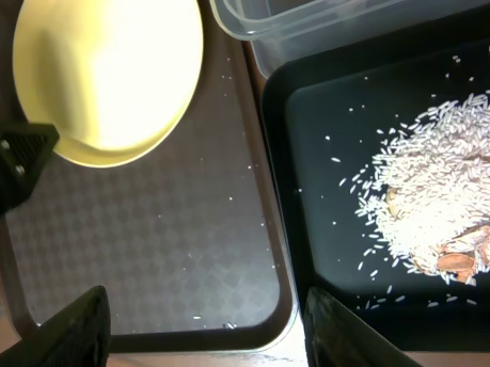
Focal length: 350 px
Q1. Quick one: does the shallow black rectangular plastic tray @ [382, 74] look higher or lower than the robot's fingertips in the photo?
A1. The shallow black rectangular plastic tray @ [382, 74] is higher in the photo.

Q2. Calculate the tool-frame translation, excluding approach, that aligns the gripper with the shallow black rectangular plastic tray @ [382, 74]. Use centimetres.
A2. Move the gripper 11.8 cm to the right and 4.7 cm up.

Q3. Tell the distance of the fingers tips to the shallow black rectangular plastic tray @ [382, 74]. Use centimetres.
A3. Close to 21.1 cm.

